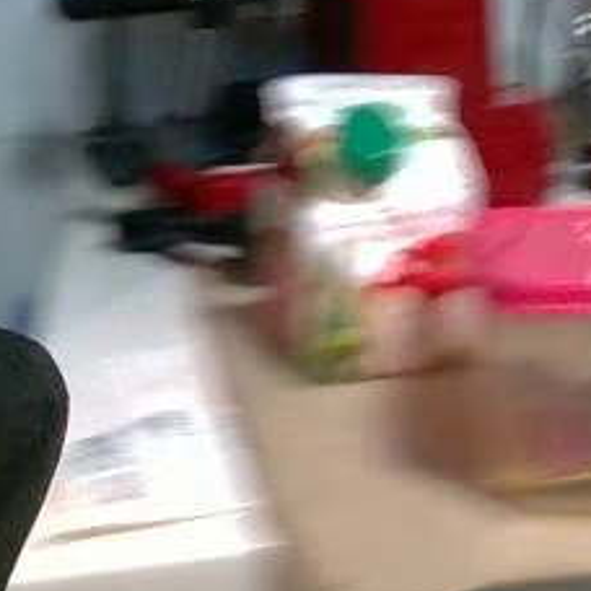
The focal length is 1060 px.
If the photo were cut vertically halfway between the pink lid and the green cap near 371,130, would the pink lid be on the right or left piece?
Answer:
Right.
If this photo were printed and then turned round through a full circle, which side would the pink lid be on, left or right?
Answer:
Right.
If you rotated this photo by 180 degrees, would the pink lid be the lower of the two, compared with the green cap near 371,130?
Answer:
No.
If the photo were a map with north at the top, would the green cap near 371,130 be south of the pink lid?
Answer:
No.
